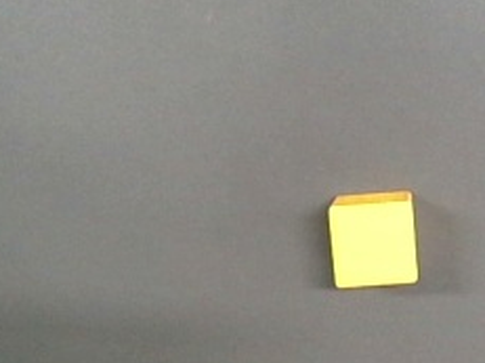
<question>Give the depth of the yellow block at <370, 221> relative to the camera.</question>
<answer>0.489 m</answer>
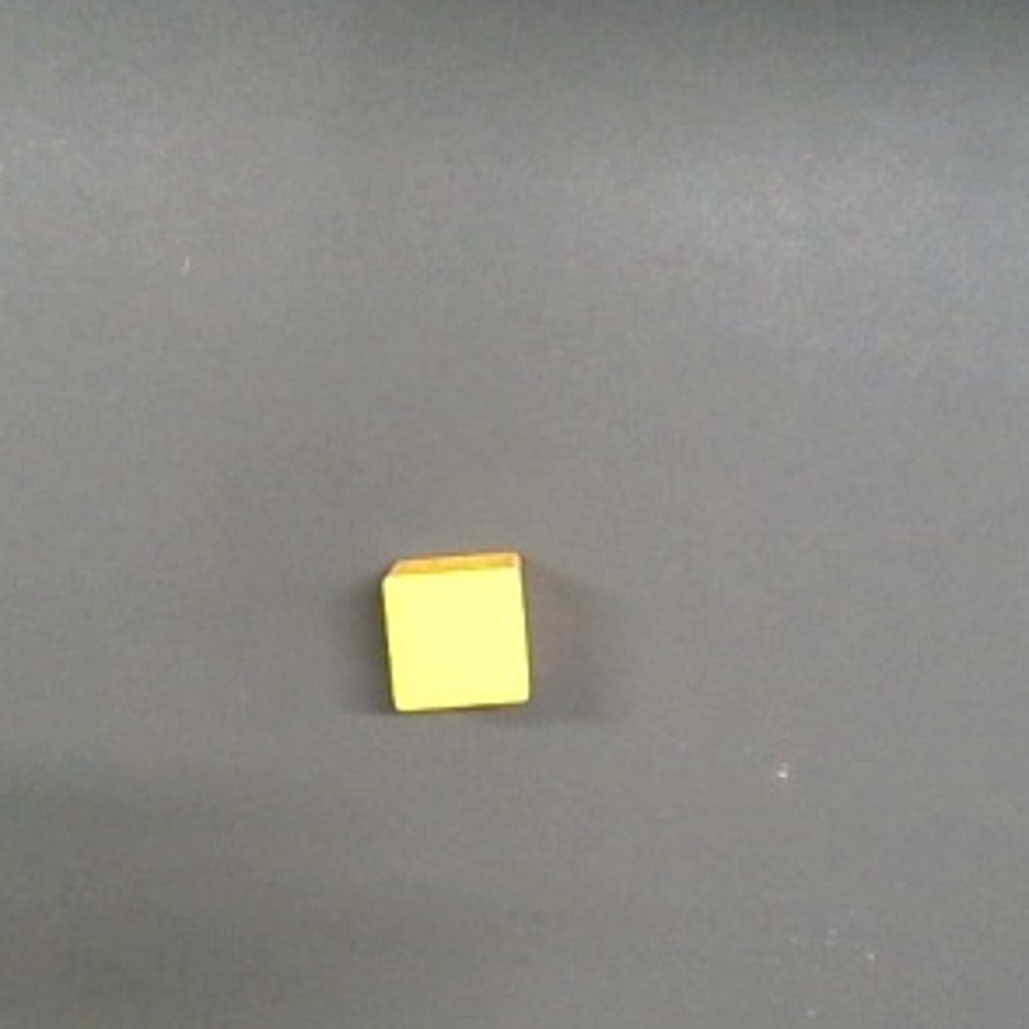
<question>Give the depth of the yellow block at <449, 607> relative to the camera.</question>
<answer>0.496 m</answer>
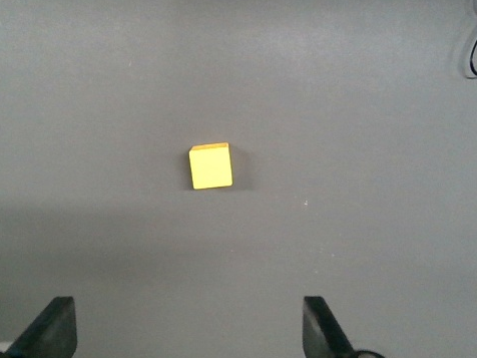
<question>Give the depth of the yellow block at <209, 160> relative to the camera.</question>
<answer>0.495 m</answer>
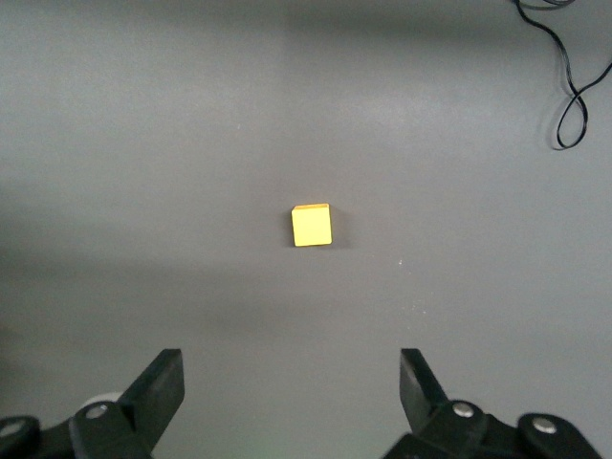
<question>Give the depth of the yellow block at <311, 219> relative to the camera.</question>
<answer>0.503 m</answer>
